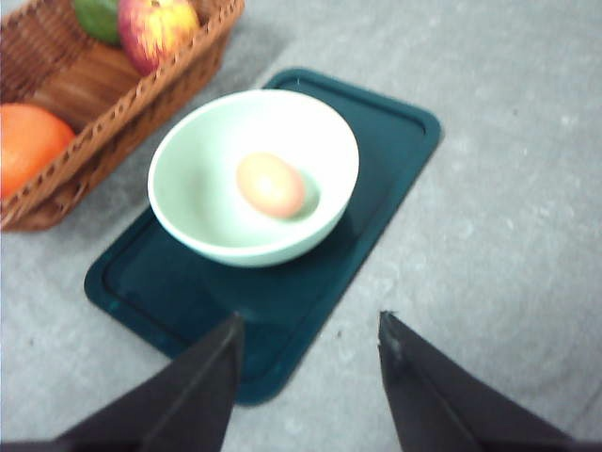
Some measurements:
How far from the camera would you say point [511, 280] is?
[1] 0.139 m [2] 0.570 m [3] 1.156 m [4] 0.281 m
4

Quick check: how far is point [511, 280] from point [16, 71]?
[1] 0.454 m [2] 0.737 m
1

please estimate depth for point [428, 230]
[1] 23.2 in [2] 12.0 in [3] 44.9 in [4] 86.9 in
2

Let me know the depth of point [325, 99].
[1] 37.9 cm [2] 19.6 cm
1

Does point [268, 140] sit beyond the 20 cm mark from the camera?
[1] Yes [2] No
1

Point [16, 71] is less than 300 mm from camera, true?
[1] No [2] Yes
1

